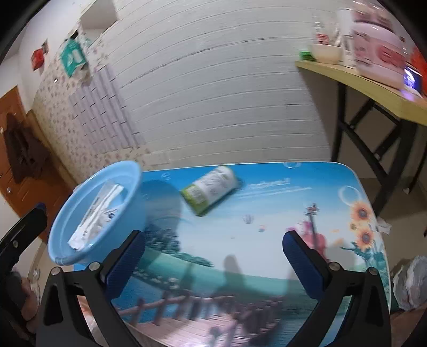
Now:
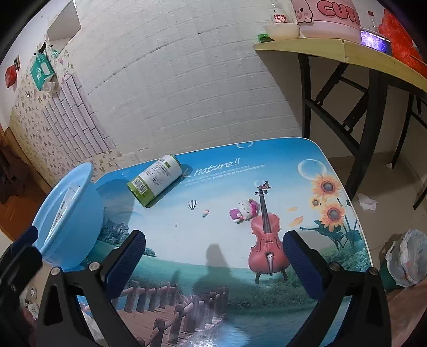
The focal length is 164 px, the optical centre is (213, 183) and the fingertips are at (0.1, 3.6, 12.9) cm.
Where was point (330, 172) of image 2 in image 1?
[364, 200]
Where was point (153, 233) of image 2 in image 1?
[208, 243]
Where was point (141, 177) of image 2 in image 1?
[199, 186]
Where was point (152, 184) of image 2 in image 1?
[209, 194]
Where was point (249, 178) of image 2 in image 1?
[299, 199]
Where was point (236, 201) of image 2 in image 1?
[290, 221]
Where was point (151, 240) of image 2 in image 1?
[206, 250]
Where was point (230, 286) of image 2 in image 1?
[285, 295]
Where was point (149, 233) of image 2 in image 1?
[203, 242]
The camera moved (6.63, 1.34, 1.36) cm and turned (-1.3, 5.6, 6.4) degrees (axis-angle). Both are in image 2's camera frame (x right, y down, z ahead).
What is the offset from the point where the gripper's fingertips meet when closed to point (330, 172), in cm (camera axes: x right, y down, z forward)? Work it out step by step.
Match in image 1: (364, 200)
Lens distortion: too large to triangulate
Depth by eye ≈ 20.9 cm
Right of the camera ≈ 18.3 cm
Down from the camera ≈ -1.6 cm
Offset = (right, down, depth) − fingertips = (18.3, -1.6, 20.9) − (0.1, 3.6, 12.9) = (18.2, -5.2, 8.0) cm
Would closing now pinch that exact spot? no
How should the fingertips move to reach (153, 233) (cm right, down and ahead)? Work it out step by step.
Match in image 1: (208, 243)
Lens distortion: too large to triangulate
Depth by eye ≈ 22.0 cm
Right of the camera ≈ -8.8 cm
Down from the camera ≈ 7.4 cm
Offset = (right, down, depth) − fingertips = (-8.8, 7.4, 22.0) − (0.1, 3.6, 12.9) = (-8.9, 3.8, 9.1) cm
Would closing now pinch that exact spot? no
